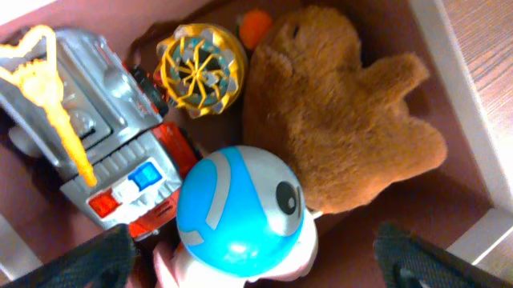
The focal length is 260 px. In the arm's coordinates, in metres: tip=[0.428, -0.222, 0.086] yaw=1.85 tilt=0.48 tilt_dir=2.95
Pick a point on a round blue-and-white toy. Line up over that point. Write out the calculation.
Round blue-and-white toy: at (241, 208)
Where the gripper would land: (251, 229)
Error right in the image ≈ -0.003 m
Error up in the image ≈ 0.008 m
Image right, in the arm's axes = (cos(yaw), sin(yaw)) = (cos(1.85), sin(1.85)) = (-0.276, 0.961)
Image up, in the arm's axes = (-sin(yaw), cos(yaw)) = (-0.961, -0.276)
Move = error right × image right + error up × image up = -0.003 × (-0.276, 0.961) + 0.008 × (-0.961, -0.276) = (-0.007, -0.005) m
Target = tip + move = (0.428, -0.222) + (-0.007, -0.005) = (0.421, -0.227) m
Length of the move = √((-0.007)² + (-0.005)²) = 0.009 m
Already lined up (within 0.02 m)? 0.009 < 0.02, so yes
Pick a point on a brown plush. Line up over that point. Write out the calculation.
Brown plush: at (326, 117)
Where the gripper would land: (251, 229)
Error right in the image ≈ 0.043 m
Error up in the image ≈ 0.047 m
Image right, in the arm's axes = (cos(yaw), sin(yaw)) = (cos(1.85), sin(1.85)) = (-0.276, 0.961)
Image up, in the arm's axes = (-sin(yaw), cos(yaw)) = (-0.961, -0.276)
Move = error right × image right + error up × image up = 0.043 × (-0.276, 0.961) + 0.047 × (-0.961, -0.276) = (-0.057, 0.028) m
Target = tip + move = (0.428, -0.222) + (-0.057, 0.028) = (0.371, -0.194) m
Length of the move = √((-0.057)² + 0.028²) = 0.064 m
Already lined up (within 0.02 m)? 0.064 ≥ 0.02, so no
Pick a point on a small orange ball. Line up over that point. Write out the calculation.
Small orange ball: at (257, 20)
Where the gripper would land: (251, 229)
Error right in the image ≈ 0.016 m
Error up in the image ≈ 0.110 m
Image right, in the arm's axes = (cos(yaw), sin(yaw)) = (cos(1.85), sin(1.85)) = (-0.276, 0.961)
Image up, in the arm's axes = (-sin(yaw), cos(yaw)) = (-0.961, -0.276)
Move = error right × image right + error up × image up = 0.016 × (-0.276, 0.961) + 0.110 × (-0.961, -0.276) = (-0.110, -0.015) m
Target = tip + move = (0.428, -0.222) + (-0.110, -0.015) = (0.318, -0.237) m
Length of the move = √((-0.110)² + (-0.015)²) = 0.111 m
Already lined up (within 0.02 m)? 0.111 ≥ 0.02, so no
